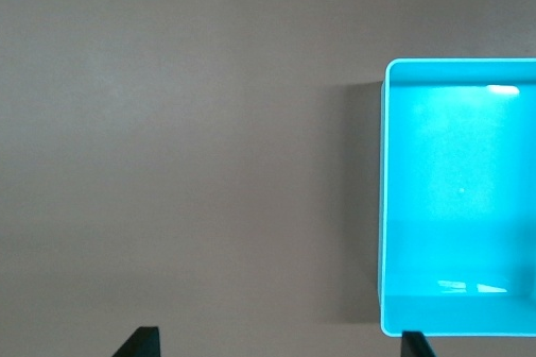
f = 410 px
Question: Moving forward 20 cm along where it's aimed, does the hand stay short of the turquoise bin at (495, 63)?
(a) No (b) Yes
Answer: b

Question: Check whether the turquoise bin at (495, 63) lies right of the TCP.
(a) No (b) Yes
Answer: b

